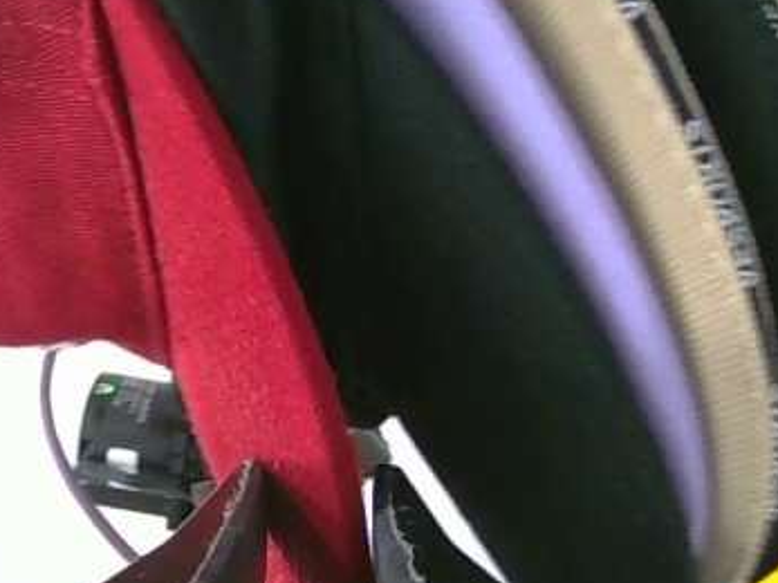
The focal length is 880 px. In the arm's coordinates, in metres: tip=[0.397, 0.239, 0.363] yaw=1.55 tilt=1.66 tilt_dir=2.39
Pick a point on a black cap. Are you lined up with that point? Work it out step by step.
Black cap: at (406, 232)
Spot straight below the gripper: (462, 496)
Offset right in the picture ≈ 0.042 m (measured parallel to the ground, though from here the point appears left of the landing spot)
Offset up in the picture ≈ -0.021 m (measured parallel to the ground, though from here the point appears above the landing spot)
Picture right, in the arm's axes = (cos(yaw), sin(yaw)) = (cos(1.55), sin(1.55)) = (0.021, 1.000)
Picture up, in the arm's axes = (-sin(yaw), cos(yaw)) = (-1.000, 0.021)
Move = offset right × picture right + offset up × picture up = 0.042 × (0.021, 1.000) + (-0.021) × (-1.000, 0.021) = (0.022, 0.042) m
Goal = tip + move = (0.397, 0.239) + (0.022, 0.042) = (0.419, 0.281) m
Distance to move = √(0.022² + 0.042²) = 0.047 m
Lined up (within 0.02 m)? 0.047 ≥ 0.02, so no
